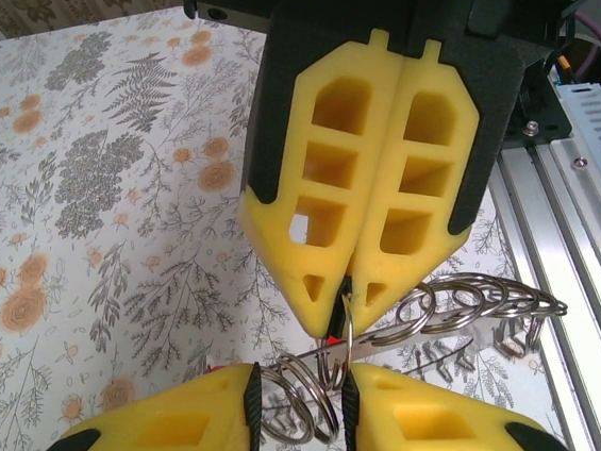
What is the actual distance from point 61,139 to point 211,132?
7.84 inches

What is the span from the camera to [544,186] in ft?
1.19

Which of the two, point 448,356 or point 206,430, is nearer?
point 206,430

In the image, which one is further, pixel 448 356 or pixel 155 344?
pixel 155 344

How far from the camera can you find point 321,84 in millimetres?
83

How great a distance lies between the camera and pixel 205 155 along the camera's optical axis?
445 millimetres

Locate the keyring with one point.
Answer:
(289, 405)

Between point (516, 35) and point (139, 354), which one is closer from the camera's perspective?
point (516, 35)

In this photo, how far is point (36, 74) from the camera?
59.3cm

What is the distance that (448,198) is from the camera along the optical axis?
0.09m

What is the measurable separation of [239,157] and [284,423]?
10.30 inches

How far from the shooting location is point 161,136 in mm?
473

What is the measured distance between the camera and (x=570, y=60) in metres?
0.43

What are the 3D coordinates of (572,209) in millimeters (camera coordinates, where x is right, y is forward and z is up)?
(223, 340, 14)

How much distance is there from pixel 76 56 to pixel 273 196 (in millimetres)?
655

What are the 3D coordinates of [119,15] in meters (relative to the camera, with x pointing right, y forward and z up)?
(-0.308, 0.698, 0.357)

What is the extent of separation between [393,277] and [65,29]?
2.474 ft

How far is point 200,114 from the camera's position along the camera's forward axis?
0.48 m
